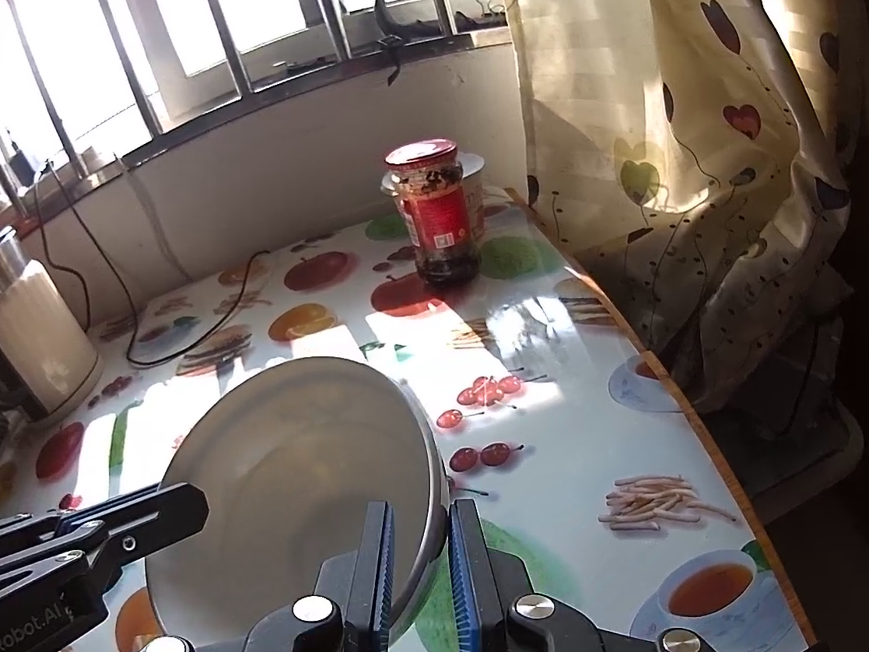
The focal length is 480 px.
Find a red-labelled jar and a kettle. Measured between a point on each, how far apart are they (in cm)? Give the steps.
Red-labelled jar: at (433, 208), depth: about 40.8 cm
Kettle: at (22, 352), depth: about 43.0 cm
Gap in the image plane: about 49.9 cm
Depth gap = 43.0 - 40.8 = 2.2 cm
Total distance = sqrt(gap in the image plane^2 + depth gap^2) = sqrt(49.9^2 + 2.2^2) = 49.9 cm
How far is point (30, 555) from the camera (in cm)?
9.3
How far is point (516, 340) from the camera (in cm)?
38.3
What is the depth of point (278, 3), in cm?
50.7
